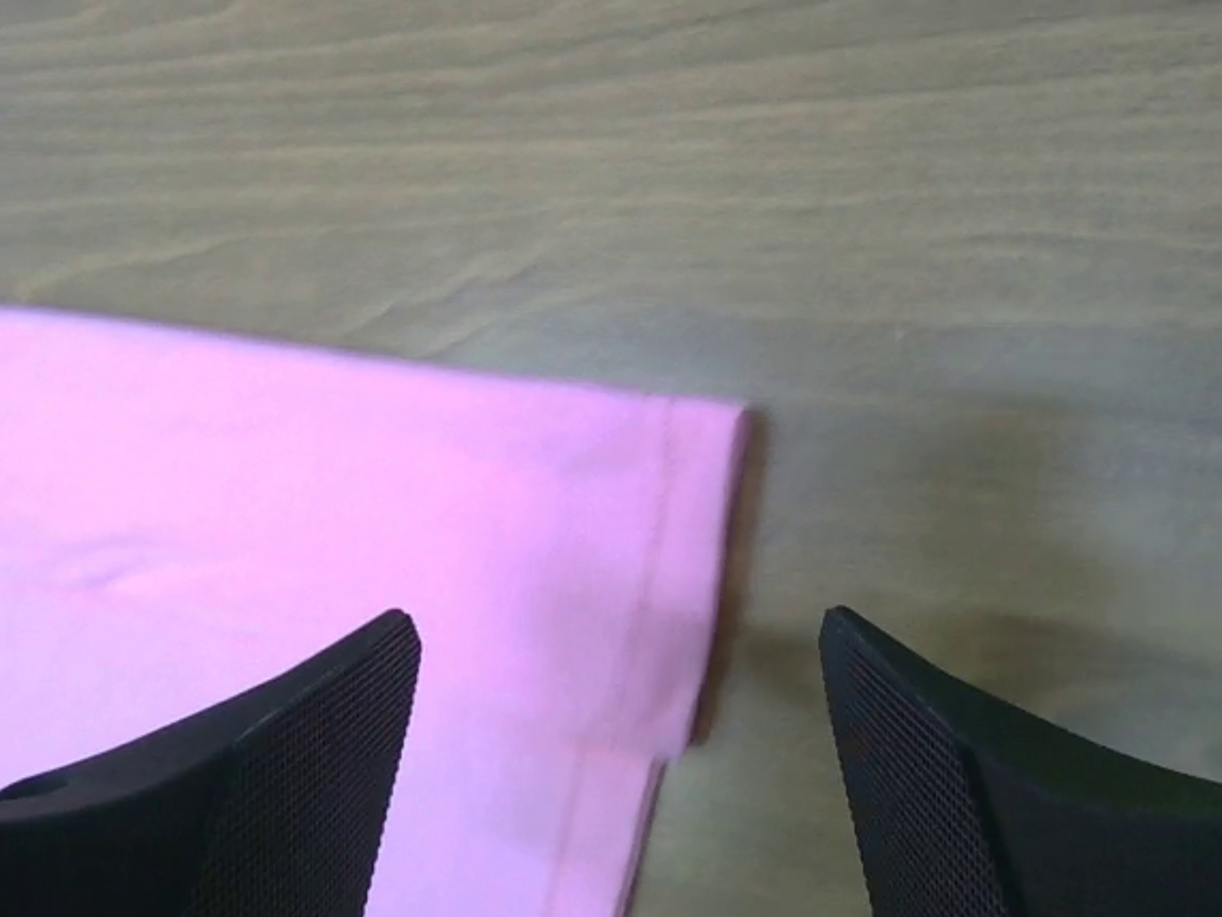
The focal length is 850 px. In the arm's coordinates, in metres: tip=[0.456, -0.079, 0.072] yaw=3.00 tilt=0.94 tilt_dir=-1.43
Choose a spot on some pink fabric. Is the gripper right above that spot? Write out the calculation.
Pink fabric: at (186, 507)
Where the gripper would land: (697, 606)
Error right in the picture: about -0.164 m
Error up in the picture: about 0.027 m
Picture right, in the arm's axes = (cos(yaw), sin(yaw)) = (cos(3.00), sin(3.00)) = (-0.990, 0.141)
Picture up, in the arm's axes = (-sin(yaw), cos(yaw)) = (-0.141, -0.990)
Move = error right * picture right + error up * picture up = -0.164 * (-0.990, 0.141) + 0.027 * (-0.141, -0.990) = (0.159, -0.050) m
Goal = tip + move = (0.456, -0.079) + (0.159, -0.050) = (0.615, -0.129) m
Length of the move = sqrt(0.159^2 + (-0.050)^2) = 0.167 m
Lined up (within 0.02 m)? 0.167 >= 0.02, so no
